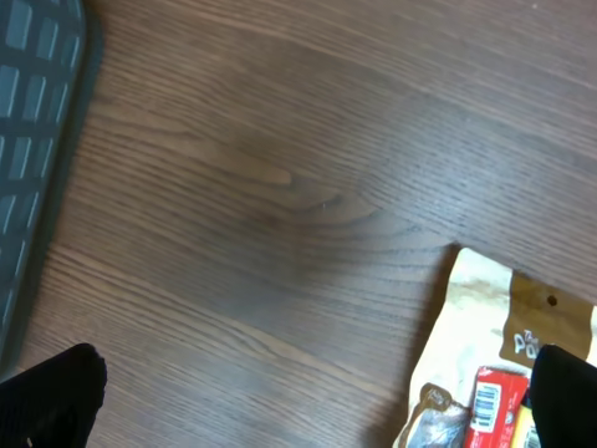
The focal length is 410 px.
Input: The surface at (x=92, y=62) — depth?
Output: That's 29.6 centimetres.
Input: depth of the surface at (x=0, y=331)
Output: I'd say 29.6 centimetres.
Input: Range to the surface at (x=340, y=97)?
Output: Around 28.9 centimetres.
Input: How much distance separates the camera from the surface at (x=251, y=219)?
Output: It's roughly 30.6 centimetres from the lens.
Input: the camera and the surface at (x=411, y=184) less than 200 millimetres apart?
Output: Nope
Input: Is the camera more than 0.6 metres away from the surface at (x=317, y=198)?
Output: Nope
